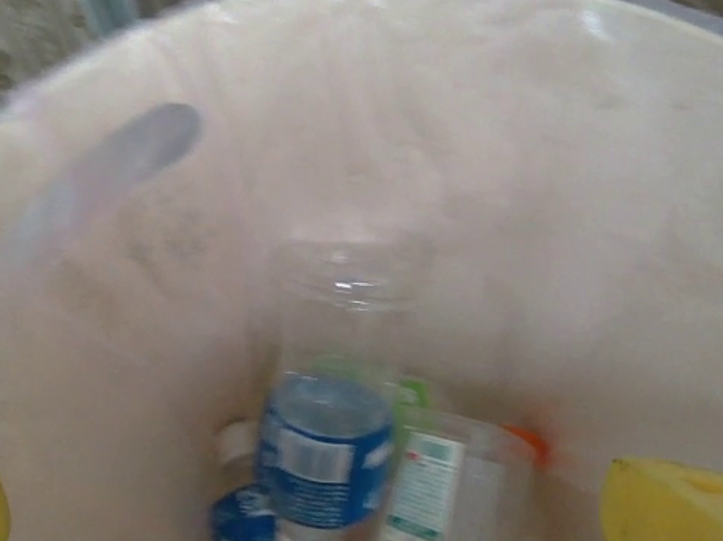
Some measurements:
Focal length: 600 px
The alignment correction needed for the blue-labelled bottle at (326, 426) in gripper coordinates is 14 mm to the right and 104 mm down.
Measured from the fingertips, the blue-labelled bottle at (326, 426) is 172 mm away.
